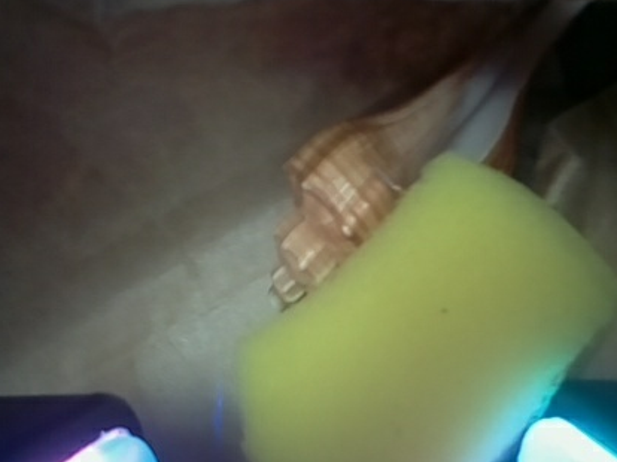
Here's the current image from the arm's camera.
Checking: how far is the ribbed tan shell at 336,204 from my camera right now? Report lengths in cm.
Depth: 8.0cm.
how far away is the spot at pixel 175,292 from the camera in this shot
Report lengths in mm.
The depth is 100mm.
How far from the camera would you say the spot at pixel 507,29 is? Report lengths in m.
Depth: 0.093m.
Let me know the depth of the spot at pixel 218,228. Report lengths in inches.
The spot at pixel 218,228 sits about 4.0in away.
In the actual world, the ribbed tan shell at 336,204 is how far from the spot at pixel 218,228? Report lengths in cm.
~3.2cm
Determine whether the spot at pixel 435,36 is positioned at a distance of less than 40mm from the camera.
No.
